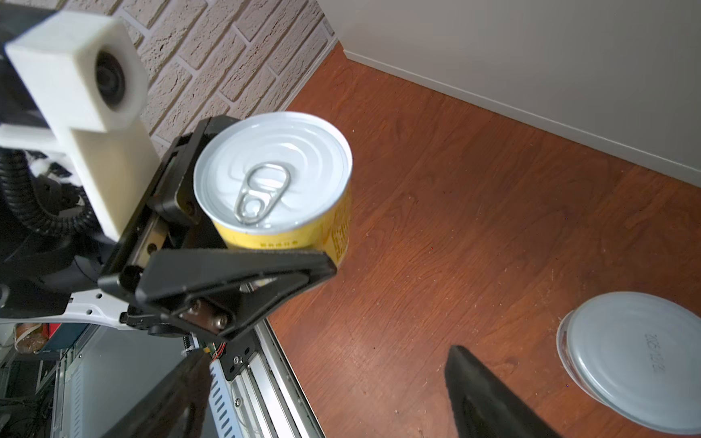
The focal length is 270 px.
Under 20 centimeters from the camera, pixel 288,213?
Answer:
Yes.
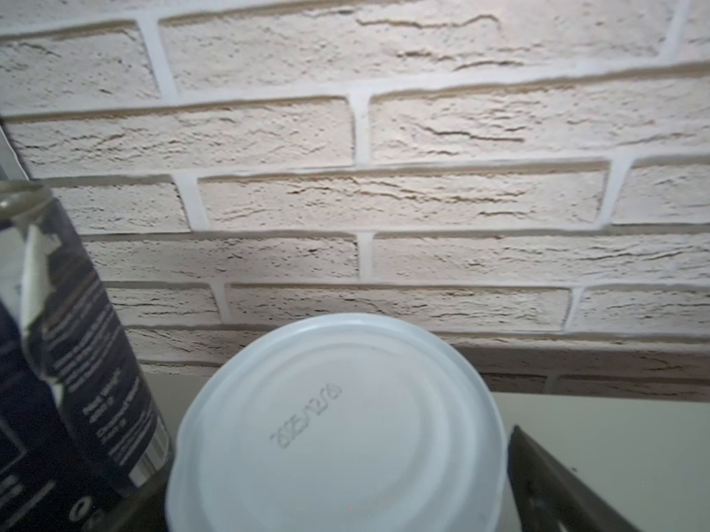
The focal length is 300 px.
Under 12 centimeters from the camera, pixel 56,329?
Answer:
Yes.
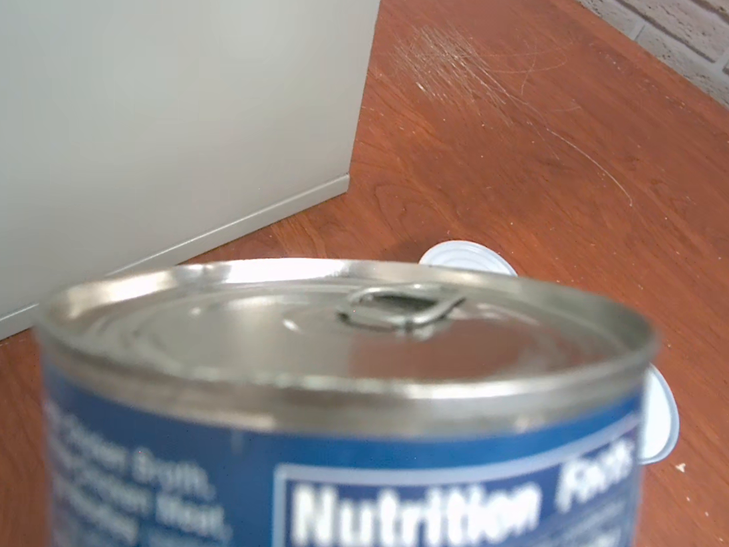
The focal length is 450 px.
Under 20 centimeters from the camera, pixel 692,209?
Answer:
No.
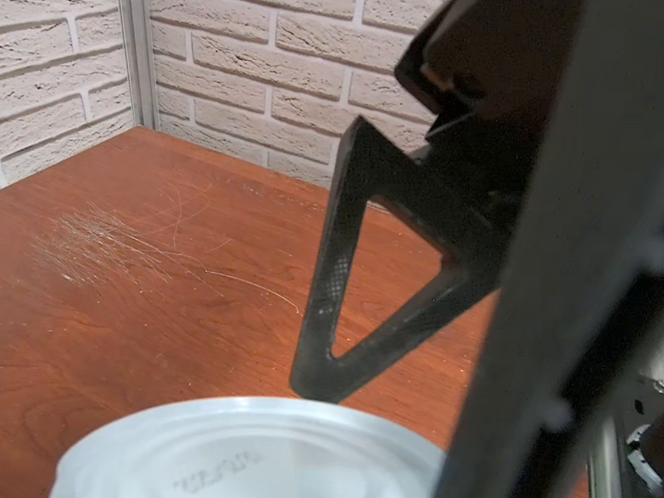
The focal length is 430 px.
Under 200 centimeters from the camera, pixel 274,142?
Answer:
Yes.
